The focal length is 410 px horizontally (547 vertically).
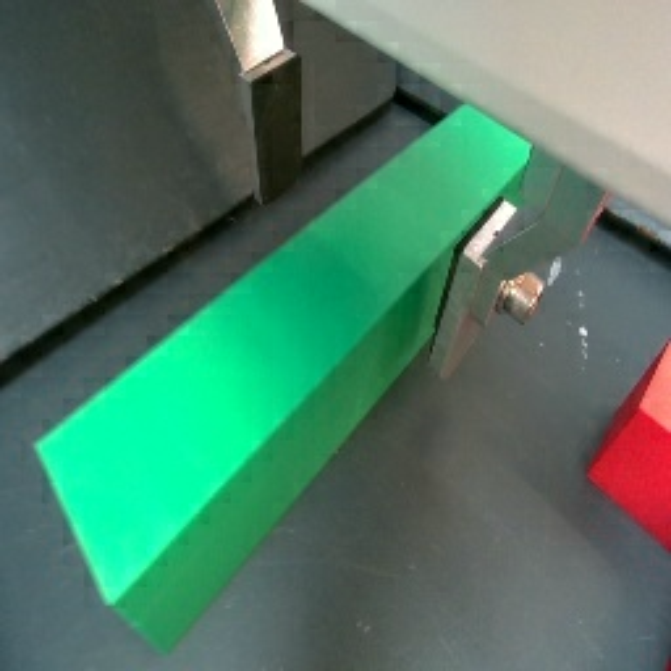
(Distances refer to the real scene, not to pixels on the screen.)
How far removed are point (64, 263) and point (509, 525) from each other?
0.167 meters

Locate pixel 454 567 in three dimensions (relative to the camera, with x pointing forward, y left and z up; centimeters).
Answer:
(11.8, -3.7, -5.0)

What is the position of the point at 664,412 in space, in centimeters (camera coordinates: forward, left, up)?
(11.0, -9.1, -1.5)

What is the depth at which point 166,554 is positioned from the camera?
0.280 ft

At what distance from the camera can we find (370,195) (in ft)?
0.480

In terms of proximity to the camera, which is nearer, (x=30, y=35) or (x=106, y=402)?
(x=106, y=402)

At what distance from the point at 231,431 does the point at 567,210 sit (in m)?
0.084

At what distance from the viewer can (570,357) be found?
0.520 feet

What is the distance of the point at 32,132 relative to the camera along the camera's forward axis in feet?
0.475

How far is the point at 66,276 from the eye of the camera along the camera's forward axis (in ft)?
0.493

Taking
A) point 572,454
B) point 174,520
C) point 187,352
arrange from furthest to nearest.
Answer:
point 572,454
point 187,352
point 174,520

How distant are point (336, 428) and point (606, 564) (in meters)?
0.085

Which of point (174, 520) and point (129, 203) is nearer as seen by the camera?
point (174, 520)

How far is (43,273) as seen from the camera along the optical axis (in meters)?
0.146

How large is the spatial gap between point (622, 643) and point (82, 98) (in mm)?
219

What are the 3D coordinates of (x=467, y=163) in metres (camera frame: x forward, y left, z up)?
(0.158, -0.054, 0.051)

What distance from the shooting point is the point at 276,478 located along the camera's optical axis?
110 millimetres

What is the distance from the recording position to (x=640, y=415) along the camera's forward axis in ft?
0.366

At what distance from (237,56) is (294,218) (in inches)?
2.97

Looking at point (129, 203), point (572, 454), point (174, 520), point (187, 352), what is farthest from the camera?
point (129, 203)

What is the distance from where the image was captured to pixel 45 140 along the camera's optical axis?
0.147 metres

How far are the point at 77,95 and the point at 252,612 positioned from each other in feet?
0.493
